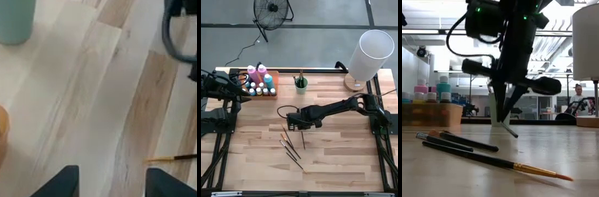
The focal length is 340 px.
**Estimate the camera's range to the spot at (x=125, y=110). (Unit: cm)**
~42.1 cm

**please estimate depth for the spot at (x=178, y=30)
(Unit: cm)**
~49.7 cm

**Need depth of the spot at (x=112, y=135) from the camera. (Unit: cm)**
~40.2 cm

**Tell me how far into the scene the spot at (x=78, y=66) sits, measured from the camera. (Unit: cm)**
~44.4 cm

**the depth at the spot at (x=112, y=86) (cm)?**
~43.6 cm

